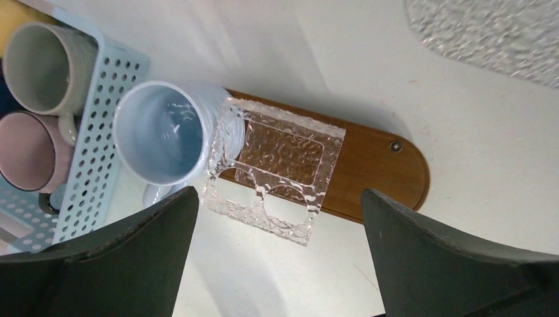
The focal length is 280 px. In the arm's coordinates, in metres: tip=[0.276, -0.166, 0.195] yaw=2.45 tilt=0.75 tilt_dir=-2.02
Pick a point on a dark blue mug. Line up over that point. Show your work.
Dark blue mug: pixel (10, 105)
Spot straight below the gripper: (312, 155)
Gap right in the picture ≈ -0.341 m
Gap up in the picture ≈ 0.054 m
Picture right, in the arm's axes = (cos(yaw), sin(yaw)) = (cos(2.45), sin(2.45)) = (-0.770, 0.638)
Picture up, in the arm's axes = (-sin(yaw), cos(yaw)) = (-0.638, -0.770)
Move = gap right × picture right + gap up × picture up = -0.341 × (-0.770, 0.638) + 0.054 × (-0.638, -0.770) = (0.228, -0.259) m
Target = tip + move = (0.276, -0.166) + (0.228, -0.259) = (0.504, -0.425) m
Length of the move = √(0.228² + (-0.259)²) = 0.345 m
Lined up before moving (within 0.02 m)? 0.345 ≥ 0.02, so no
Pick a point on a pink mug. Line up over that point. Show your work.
Pink mug: pixel (35, 152)
Spot straight below the gripper: (312, 155)
Gap right in the picture ≈ -0.345 m
Gap up in the picture ≈ -0.002 m
Picture right, in the arm's axes = (cos(yaw), sin(yaw)) = (cos(2.45), sin(2.45)) = (-0.770, 0.638)
Picture up, in the arm's axes = (-sin(yaw), cos(yaw)) = (-0.638, -0.770)
Move = gap right × picture right + gap up × picture up = -0.345 × (-0.770, 0.638) + (-0.002) × (-0.638, -0.770) = (0.267, -0.219) m
Target = tip + move = (0.276, -0.166) + (0.267, -0.219) = (0.543, -0.385) m
Length of the move = √(0.267² + (-0.219)²) = 0.345 m
Lined up before moving (within 0.02 m)? 0.345 ≥ 0.02, so no
